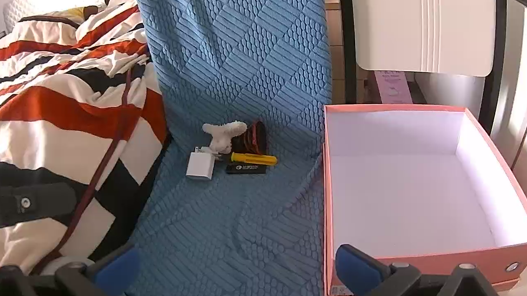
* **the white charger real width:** 0.05 meters
